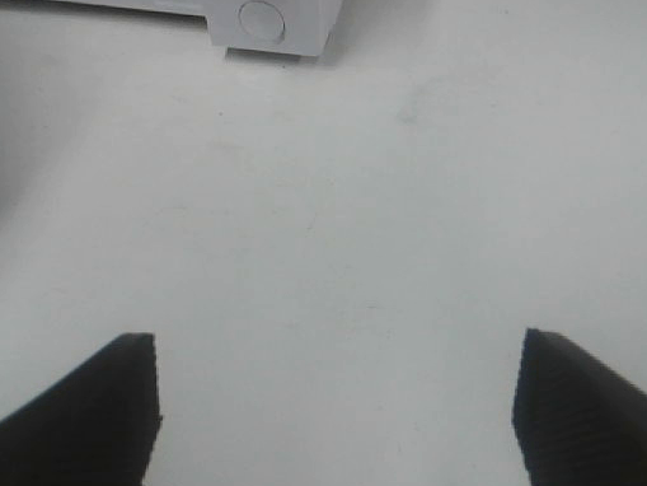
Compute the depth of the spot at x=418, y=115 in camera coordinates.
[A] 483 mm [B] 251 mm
A
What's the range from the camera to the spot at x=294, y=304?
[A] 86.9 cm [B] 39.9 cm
B
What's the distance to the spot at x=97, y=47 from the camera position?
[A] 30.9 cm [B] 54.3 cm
B
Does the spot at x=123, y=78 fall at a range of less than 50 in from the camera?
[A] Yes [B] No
A
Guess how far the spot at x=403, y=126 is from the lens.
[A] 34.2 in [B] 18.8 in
B
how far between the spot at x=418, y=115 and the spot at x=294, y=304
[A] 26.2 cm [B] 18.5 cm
B
